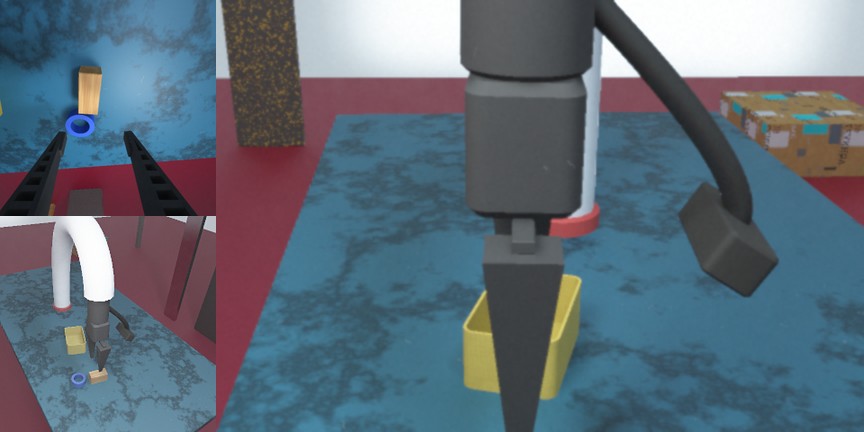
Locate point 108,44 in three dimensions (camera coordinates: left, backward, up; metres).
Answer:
(0.002, -0.165, 0.082)

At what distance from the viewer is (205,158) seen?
5.162ft

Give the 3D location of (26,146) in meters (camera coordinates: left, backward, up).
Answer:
(0.173, -0.247, -0.079)

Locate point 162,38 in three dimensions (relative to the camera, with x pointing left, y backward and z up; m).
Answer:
(-0.066, -0.170, 0.088)

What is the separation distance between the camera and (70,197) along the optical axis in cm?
165.2

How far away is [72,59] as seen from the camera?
0.17 m

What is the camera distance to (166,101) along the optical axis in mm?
224

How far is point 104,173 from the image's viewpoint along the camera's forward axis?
62.52 inches

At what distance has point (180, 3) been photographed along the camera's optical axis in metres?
0.15

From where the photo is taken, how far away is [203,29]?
0.17 m

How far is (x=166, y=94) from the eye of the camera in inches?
8.49

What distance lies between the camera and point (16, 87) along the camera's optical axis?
180 millimetres
